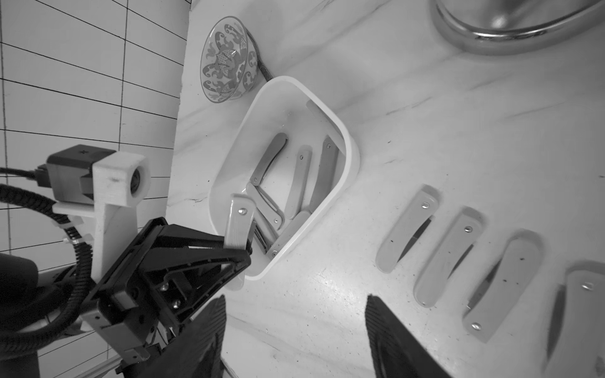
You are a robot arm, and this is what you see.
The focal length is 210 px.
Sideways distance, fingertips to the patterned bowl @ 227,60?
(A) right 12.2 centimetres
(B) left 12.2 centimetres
B
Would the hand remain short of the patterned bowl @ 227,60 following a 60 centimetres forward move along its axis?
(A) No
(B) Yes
A
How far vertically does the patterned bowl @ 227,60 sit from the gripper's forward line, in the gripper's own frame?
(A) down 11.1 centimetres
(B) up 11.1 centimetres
B
